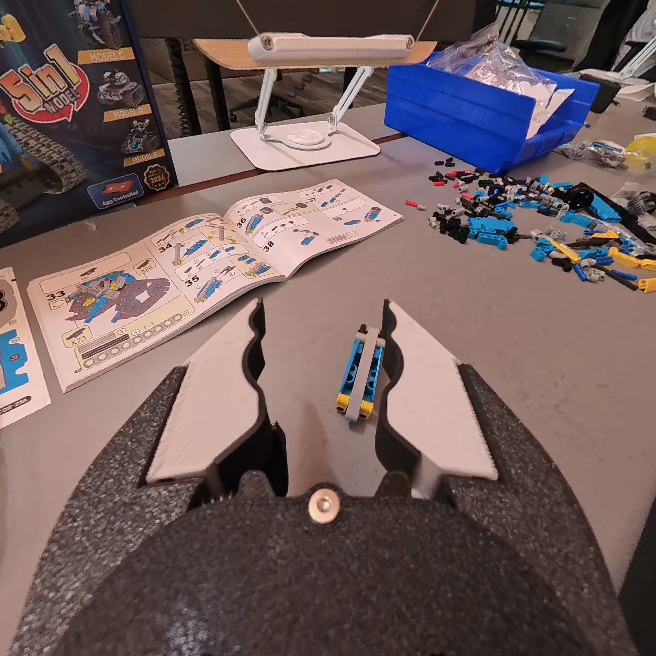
[request] How far away does point 513,158 sit from the point where this was shot?
[reply] 41.3 cm
[request] Work out which of point 534,343 and point 651,36 is closer to the camera.
[reply] Point 534,343
[request] Please tell me the depth of point 316,149 as seen from the camera.
[reply] 45.5 cm
[request] Are the camera and point 359,172 separated by more than 60 cm? (yes/no)
[reply] No
[request] What is the distance between the camera and point 592,383?
[reply] 21.9 cm
